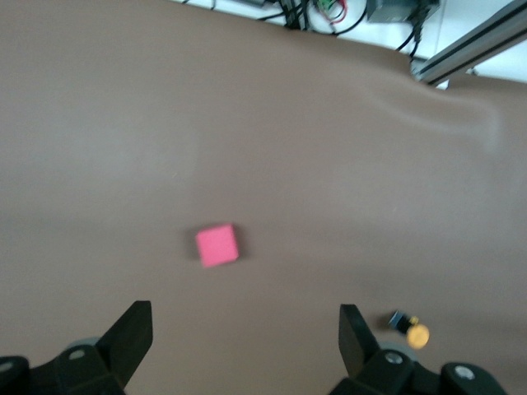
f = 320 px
Query: Find: distance between gripper tips and the pink cube.
Result: 0.393 meters
